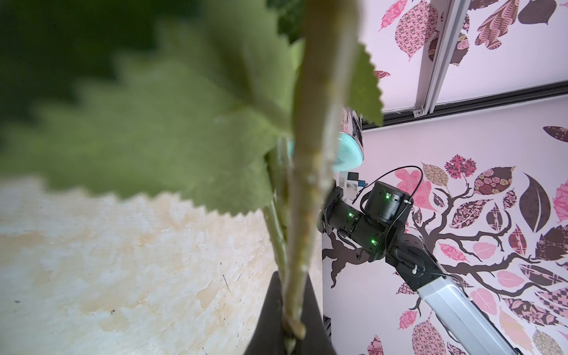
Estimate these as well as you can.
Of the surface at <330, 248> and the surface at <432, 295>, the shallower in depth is the surface at <432, 295>.
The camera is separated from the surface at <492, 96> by 69 cm.
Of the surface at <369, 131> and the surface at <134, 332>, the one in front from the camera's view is the surface at <134, 332>.
